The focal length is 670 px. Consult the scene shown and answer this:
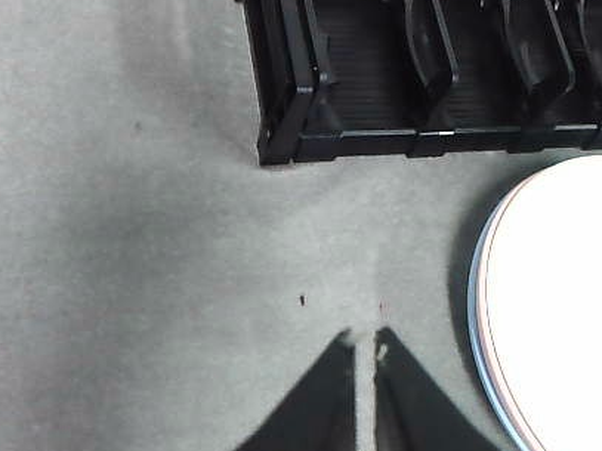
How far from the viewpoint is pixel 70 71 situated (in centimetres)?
35.5

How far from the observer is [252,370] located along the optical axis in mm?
327

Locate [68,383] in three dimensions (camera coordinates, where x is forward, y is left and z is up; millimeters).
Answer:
(306, 99, -68)

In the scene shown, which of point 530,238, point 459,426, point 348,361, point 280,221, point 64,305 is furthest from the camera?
point 530,238

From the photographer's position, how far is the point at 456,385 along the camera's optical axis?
350 mm

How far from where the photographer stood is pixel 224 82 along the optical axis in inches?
14.82

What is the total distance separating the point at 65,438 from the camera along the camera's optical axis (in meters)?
0.299

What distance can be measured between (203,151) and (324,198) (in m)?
0.069

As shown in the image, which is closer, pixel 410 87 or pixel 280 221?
pixel 280 221

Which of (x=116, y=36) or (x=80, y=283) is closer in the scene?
(x=80, y=283)

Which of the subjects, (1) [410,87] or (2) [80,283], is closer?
(2) [80,283]

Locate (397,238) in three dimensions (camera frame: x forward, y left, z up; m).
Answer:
(0.371, -0.053, -0.008)

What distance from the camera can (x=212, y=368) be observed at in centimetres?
32.3

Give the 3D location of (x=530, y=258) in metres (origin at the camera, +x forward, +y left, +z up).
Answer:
(0.385, -0.134, -0.019)

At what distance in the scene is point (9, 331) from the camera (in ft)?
1.008

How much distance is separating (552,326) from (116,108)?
0.264m

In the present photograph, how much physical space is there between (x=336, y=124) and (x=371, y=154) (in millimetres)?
38

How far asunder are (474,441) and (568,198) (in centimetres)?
33.8

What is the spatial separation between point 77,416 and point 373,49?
251 millimetres

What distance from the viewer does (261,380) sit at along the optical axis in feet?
1.071

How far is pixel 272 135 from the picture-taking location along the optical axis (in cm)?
34.3

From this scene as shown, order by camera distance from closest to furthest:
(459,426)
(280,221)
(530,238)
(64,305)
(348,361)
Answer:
(459,426)
(348,361)
(64,305)
(280,221)
(530,238)

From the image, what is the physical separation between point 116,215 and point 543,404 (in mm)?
237
